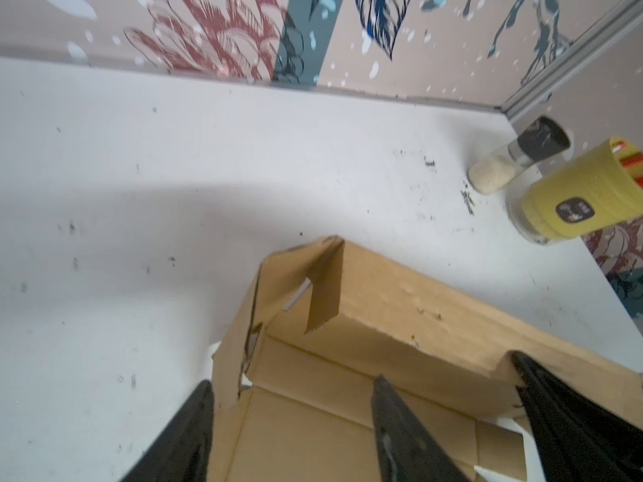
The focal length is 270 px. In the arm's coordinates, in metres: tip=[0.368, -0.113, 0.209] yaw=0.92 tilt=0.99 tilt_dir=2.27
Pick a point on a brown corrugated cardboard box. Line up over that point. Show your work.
Brown corrugated cardboard box: pixel (375, 320)
Where the gripper would land: (225, 391)
Gap right in the image ≈ 0.065 m
Gap up in the image ≈ 0.033 m
Image right, in the arm's axes = (cos(yaw), sin(yaw)) = (cos(0.92), sin(0.92)) = (0.606, 0.796)
Image up, in the arm's axes = (-sin(yaw), cos(yaw)) = (-0.796, 0.606)
Move = gap right × image right + gap up × image up = 0.065 × (0.606, 0.796) + 0.033 × (-0.796, 0.606) = (0.013, 0.072) m
Goal = tip + move = (0.368, -0.113) + (0.013, 0.072) = (0.381, -0.041) m
Length of the move = √(0.013² + 0.072²) = 0.073 m
Lined up to begin with (within 0.02 m)? 0.073 ≥ 0.02, so no
